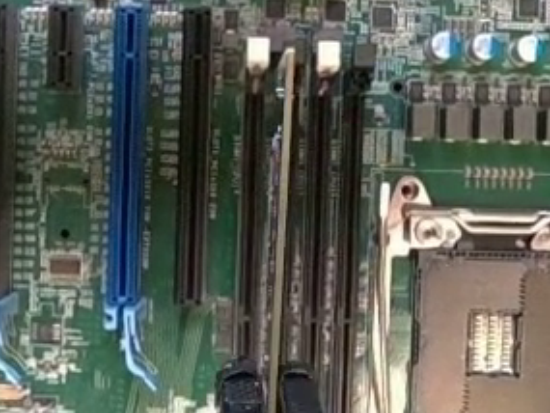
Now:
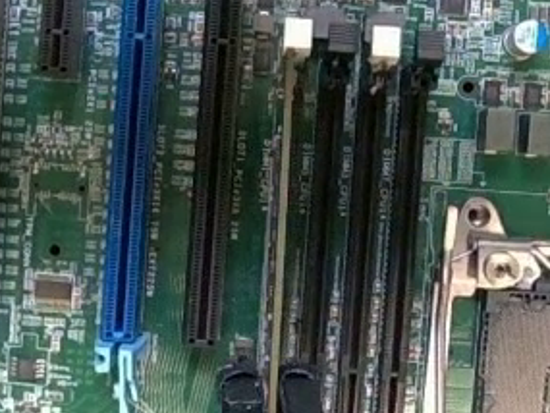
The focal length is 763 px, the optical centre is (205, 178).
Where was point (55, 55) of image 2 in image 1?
[60, 72]
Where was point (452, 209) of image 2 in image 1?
[388, 186]
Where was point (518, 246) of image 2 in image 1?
[441, 213]
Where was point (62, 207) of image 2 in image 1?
[70, 197]
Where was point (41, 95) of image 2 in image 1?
[48, 105]
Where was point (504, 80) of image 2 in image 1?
[426, 80]
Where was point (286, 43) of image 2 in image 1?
[249, 57]
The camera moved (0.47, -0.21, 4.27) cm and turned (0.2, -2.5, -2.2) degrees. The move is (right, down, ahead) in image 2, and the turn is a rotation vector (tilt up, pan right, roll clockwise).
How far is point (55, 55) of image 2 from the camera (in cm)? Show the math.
In image 1: (60, 72)
Lens distortion: small
Corrected for the turn = (60, 72) rotated by (-0.2, 2.5, 2.2) degrees = (98, 71)
Disparity in x = 98 - 55 = 43 px
Pixels from centre = 98 - 205 = -107 px
Depth = (focal length * move right - pixels from centre * move ahead) / disparity = (763 * 0.47 - (-107) * 4.27) / 43 = (358.61 - (-456.89)) / 43 = 815.5 / 43 = 19.0 cm
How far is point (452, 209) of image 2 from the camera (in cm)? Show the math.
In image 1: (388, 186)
Lens distortion: small
Corrected for the turn = (388, 186) rotated by (-0.2, 2.5, 2.2) degrees = (423, 197)
Disparity in x = 423 - 452 = -29 px
Pixels from centre = 423 - 205 = 218 px
Depth = (focal length * move right - pixels from centre * move ahead) / disparity = (763 * 0.47 - 218 * 4.27) / (-29) = (358.61 - 930.86) / (-29) = -572.25 / (-29) = 19.7 cm
